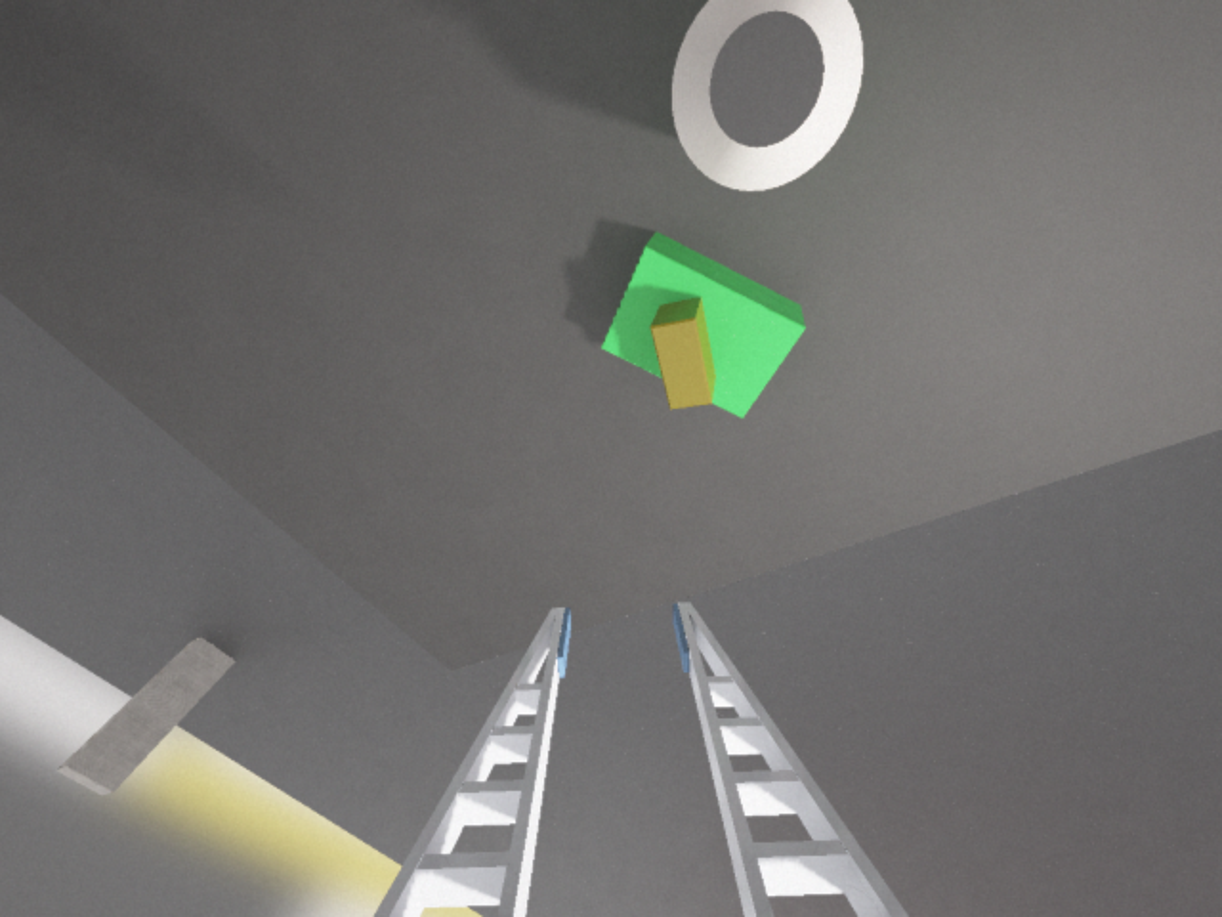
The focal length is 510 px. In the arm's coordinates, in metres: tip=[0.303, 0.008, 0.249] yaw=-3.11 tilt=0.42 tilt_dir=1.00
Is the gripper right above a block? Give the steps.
Block: pixel (684, 352)
Going straight down, the gripper lands at: (695, 329)
Error right in the picture ≈ -0.005 m
Error up in the picture ≈ -0.014 m
Picture right, in the arm's axes = (cos(yaw), sin(yaw)) = (cos(-3.11), sin(-3.11)) = (-1.000, -0.032)
Picture up, in the arm's axes = (-sin(yaw), cos(yaw)) = (0.032, -1.000)
Move = error right * picture right + error up * picture up = -0.005 * (-1.000, -0.032) + (-0.014) * (0.032, -1.000) = (0.005, 0.014) m
Goal = tip + move = (0.303, 0.008) + (0.005, 0.014) = (0.308, 0.022) m
Distance to move = sqrt(0.005^2 + 0.014^2) = 0.015 m
Lined up (within 0.02 m)? 0.015 < 0.02, so yes
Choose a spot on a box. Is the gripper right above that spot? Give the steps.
Box: pixel (730, 316)
Going straight down, the gripper lands at: (695, 329)
Error right in the picture ≈ 0.018 m
Error up in the picture ≈ -0.006 m, after correcting for the viewing angle (in raw pixels, the point is above the landing spot)
Picture right, in the arm's axes = (cos(yaw), sin(yaw)) = (cos(-3.11), sin(-3.11)) = (-1.000, -0.032)
Picture up, in the arm's axes = (-sin(yaw), cos(yaw)) = (0.032, -1.000)
Move = error right * picture right + error up * picture up = 0.018 * (-1.000, -0.032) + (-0.006) * (0.032, -1.000) = (-0.018, 0.005) m
Goal = tip + move = (0.303, 0.008) + (-0.018, 0.005) = (0.285, 0.013) m
Distance to move = sqrt((-0.018)^2 + 0.005^2) = 0.019 m
Lined up (within 0.02 m)? 0.019 < 0.02, so yes
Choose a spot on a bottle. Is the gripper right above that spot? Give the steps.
Bottle: pixel (766, 86)
Going straight down, the gripper lands at: (695, 329)
Error right in the picture ≈ 0.023 m
Error up in the picture ≈ 0.108 m
Picture right, in the arm's axes = (cos(yaw), sin(yaw)) = (cos(-3.11), sin(-3.11)) = (-1.000, -0.032)
Picture up, in the arm's axes = (-sin(yaw), cos(yaw)) = (0.032, -1.000)
Move = error right * picture right + error up * picture up = 0.023 * (-1.000, -0.032) + 0.108 * (0.032, -1.000) = (-0.020, -0.109) m
Goal = tip + move = (0.303, 0.008) + (-0.020, -0.109) = (0.283, -0.101) m
Distance to move = sqrt((-0.020)^2 + (-0.109)^2) = 0.111 m
Lined up (within 0.02 m)? 0.111 >= 0.02, so no
